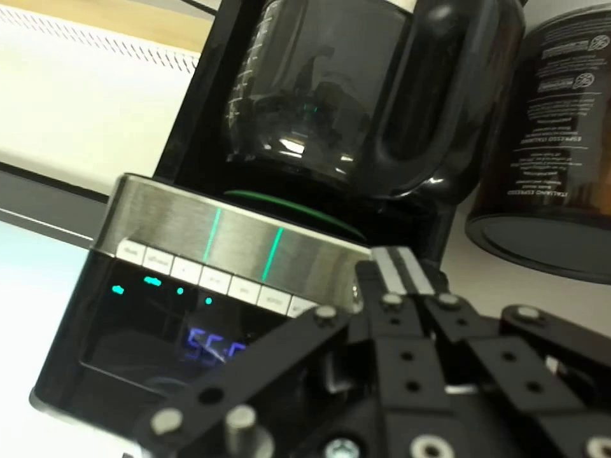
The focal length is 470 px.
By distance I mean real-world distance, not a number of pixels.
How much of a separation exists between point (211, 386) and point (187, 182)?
235mm

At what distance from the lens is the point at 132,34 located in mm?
564

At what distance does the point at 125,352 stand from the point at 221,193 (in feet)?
0.388

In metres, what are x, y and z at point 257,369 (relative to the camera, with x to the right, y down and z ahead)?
(-0.010, 0.030, 0.099)

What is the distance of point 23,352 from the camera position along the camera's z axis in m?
0.675

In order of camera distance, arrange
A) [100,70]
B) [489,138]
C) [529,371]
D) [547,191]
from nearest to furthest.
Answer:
[529,371] → [489,138] → [547,191] → [100,70]

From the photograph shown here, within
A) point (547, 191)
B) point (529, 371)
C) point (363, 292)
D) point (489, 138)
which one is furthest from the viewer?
point (547, 191)

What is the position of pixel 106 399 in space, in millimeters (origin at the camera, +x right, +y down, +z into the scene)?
(-99, 85, 233)

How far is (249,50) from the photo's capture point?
29.8 centimetres

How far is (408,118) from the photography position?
244 mm

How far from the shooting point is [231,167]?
30.4 centimetres

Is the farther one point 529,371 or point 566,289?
point 566,289

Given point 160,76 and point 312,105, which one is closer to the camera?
point 312,105

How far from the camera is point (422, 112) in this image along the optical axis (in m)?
0.241

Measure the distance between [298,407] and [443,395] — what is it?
0.042 metres

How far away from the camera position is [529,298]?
0.492m

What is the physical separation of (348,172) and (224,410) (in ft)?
0.628

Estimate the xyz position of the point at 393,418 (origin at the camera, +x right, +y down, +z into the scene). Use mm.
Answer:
(15, 32, 79)

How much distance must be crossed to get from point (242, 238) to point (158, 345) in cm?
6.8

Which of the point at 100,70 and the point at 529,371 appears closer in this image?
the point at 529,371

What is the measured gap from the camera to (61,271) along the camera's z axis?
675 millimetres

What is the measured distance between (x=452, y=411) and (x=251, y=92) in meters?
0.241

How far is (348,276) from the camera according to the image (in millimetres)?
230
